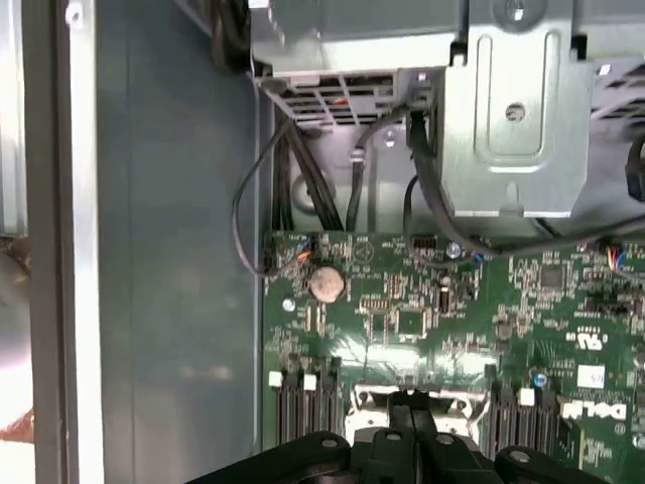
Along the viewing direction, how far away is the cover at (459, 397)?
From the viewpoint of this photo, the cover at (459, 397) is 22.5 cm away.
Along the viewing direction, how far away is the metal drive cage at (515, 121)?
From the viewpoint of this photo, the metal drive cage at (515, 121) is 13.7 cm away.
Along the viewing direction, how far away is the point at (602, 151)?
From the viewpoint of this photo, the point at (602, 151) is 21.7 cm away.
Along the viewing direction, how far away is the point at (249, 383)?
From the viewpoint of this photo, the point at (249, 383) is 23.4 cm away.
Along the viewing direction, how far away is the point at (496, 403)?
From the viewpoint of this photo, the point at (496, 403) is 21.8 cm away.
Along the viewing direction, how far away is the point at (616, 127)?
From the viewpoint of this photo, the point at (616, 127) is 21.5 cm away.
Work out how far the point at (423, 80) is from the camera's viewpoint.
Measured from the camera, the point at (423, 80) is 15.8 cm away.
